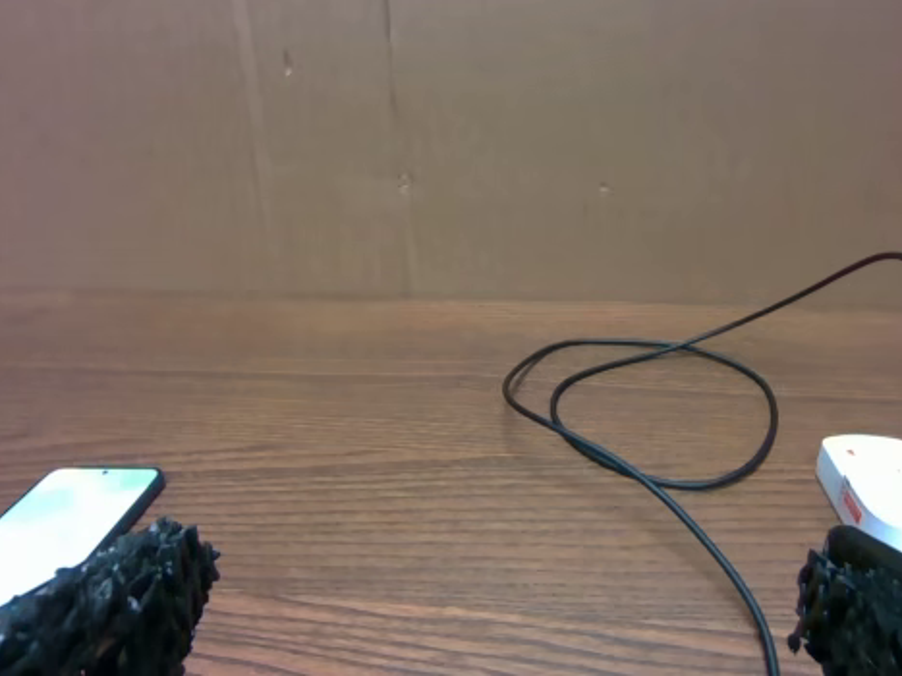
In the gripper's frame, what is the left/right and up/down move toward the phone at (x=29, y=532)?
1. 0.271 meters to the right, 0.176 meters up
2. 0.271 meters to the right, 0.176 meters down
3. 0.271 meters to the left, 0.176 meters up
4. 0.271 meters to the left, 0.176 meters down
4. 0.271 meters to the left, 0.176 meters down
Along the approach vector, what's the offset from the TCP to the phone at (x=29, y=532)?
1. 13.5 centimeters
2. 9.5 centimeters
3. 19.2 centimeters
3. 19.2 centimeters
